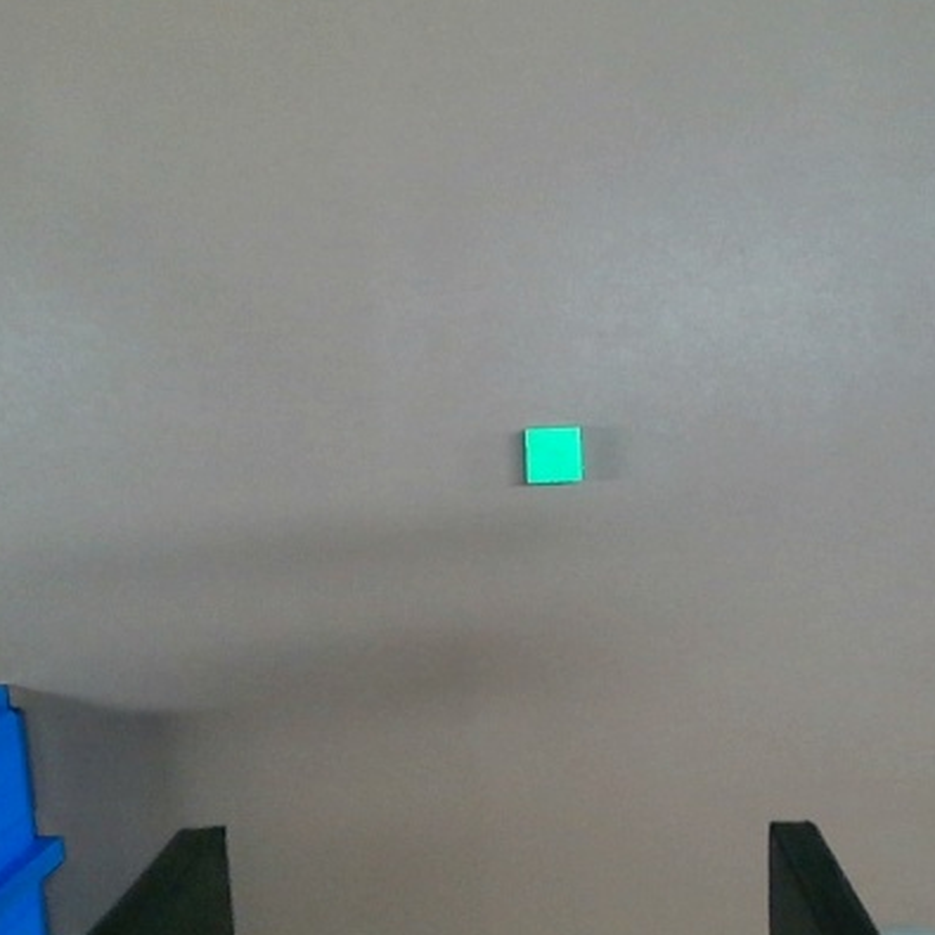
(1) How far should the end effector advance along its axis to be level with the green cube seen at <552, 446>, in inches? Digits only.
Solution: 17.0
